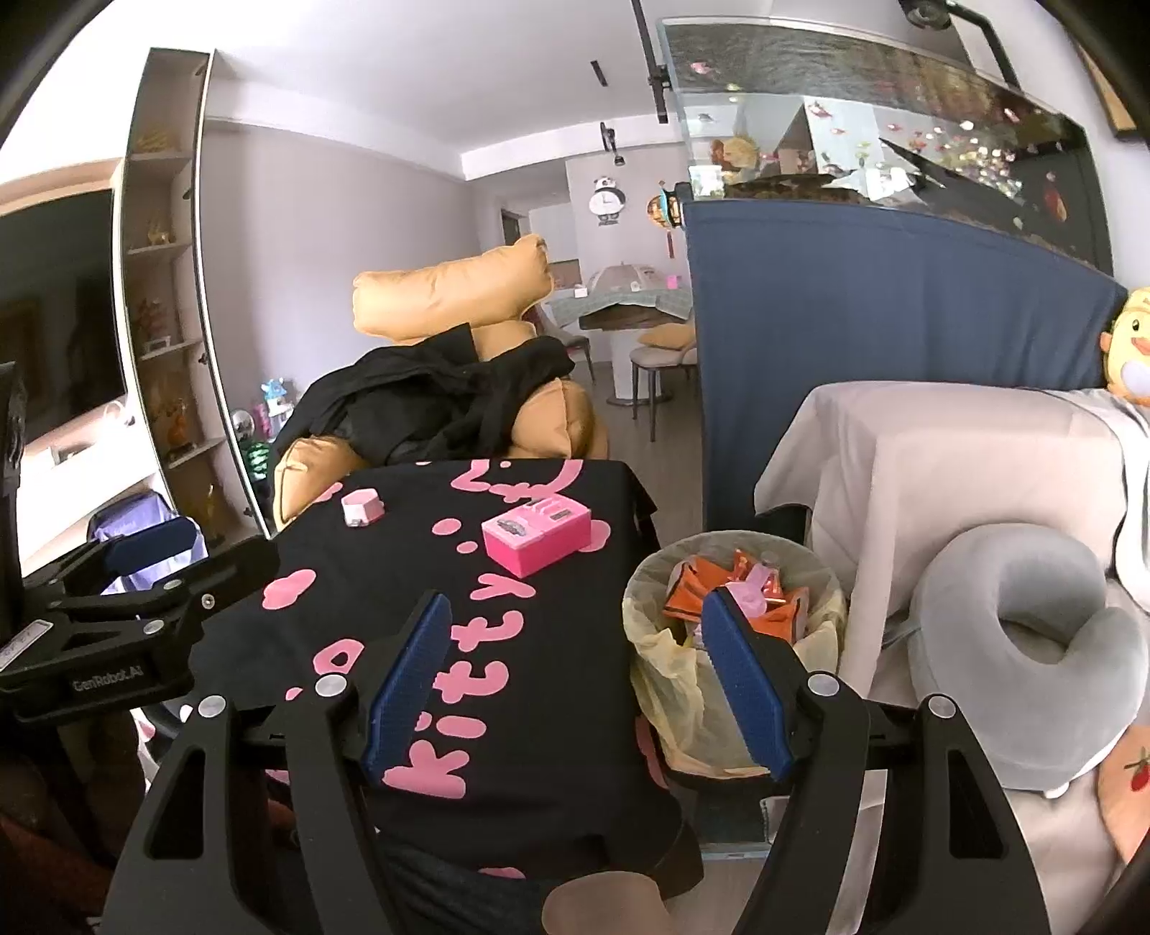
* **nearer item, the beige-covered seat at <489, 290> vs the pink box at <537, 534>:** The pink box.
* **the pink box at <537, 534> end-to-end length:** 125 mm.
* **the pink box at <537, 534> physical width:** 78 mm.
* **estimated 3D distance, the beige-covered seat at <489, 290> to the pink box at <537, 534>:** 995 mm.
